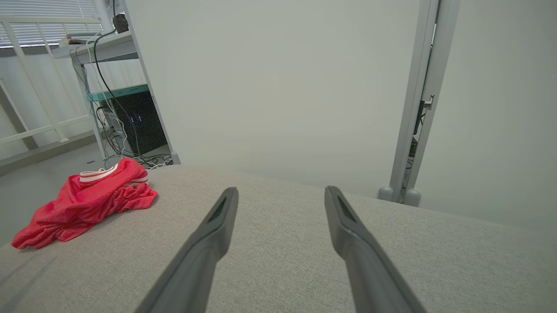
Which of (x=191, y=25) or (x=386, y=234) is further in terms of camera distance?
(x=191, y=25)

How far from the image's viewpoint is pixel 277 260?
0.890 ft

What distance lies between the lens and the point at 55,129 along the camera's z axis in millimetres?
2073

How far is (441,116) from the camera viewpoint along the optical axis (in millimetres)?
503

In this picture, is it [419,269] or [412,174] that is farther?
[412,174]

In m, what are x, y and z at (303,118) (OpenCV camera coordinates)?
(0.079, -0.171, 0.666)

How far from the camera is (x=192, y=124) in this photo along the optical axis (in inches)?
36.19

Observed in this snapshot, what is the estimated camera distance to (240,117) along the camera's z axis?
78.0 cm

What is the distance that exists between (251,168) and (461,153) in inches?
26.10

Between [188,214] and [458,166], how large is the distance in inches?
25.19

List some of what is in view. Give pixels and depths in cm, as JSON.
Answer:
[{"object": "garment", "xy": [82, 200], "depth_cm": 36.6}]

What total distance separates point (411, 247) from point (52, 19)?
127.41 inches

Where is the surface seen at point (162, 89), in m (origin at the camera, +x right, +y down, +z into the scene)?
(-0.488, -0.359, 0.907)

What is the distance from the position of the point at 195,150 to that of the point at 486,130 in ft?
3.274

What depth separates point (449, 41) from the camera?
434 mm

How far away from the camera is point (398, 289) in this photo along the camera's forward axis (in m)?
0.060

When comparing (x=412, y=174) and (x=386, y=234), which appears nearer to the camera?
(x=386, y=234)

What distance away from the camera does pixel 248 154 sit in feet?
2.771
